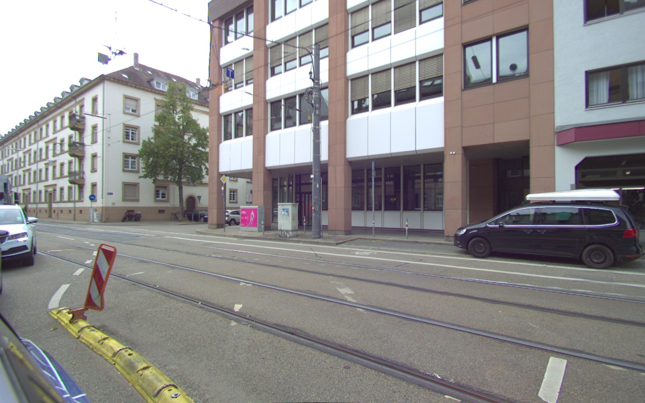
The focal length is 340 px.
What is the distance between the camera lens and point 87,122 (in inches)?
1546

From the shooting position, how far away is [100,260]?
9.60 m

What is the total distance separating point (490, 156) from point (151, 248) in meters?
15.4

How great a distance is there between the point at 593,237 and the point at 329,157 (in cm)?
1130

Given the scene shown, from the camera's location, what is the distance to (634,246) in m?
8.34

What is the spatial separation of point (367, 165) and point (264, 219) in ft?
22.7

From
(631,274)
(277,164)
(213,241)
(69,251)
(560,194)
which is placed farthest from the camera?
(277,164)

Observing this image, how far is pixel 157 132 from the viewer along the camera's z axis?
3653 centimetres

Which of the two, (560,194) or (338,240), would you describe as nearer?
(560,194)

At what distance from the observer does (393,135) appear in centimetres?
1529

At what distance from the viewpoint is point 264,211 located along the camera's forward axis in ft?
66.7

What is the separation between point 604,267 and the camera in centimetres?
863

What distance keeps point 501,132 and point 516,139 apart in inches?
24.1

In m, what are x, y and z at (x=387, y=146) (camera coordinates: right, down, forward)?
(3.24, -2.40, 15.47)

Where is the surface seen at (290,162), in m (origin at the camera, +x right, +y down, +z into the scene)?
(-1.58, -2.15, 19.31)

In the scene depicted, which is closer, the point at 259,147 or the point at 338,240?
the point at 338,240

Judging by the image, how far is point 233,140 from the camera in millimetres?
23054

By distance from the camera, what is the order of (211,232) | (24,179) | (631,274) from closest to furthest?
(631,274), (211,232), (24,179)

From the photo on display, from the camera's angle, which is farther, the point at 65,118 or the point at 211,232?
the point at 65,118

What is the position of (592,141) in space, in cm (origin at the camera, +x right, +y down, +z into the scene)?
(890, -184, 1085)

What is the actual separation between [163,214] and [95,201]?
700 cm

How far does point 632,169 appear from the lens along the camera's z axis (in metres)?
13.2

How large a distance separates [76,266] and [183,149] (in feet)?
91.1
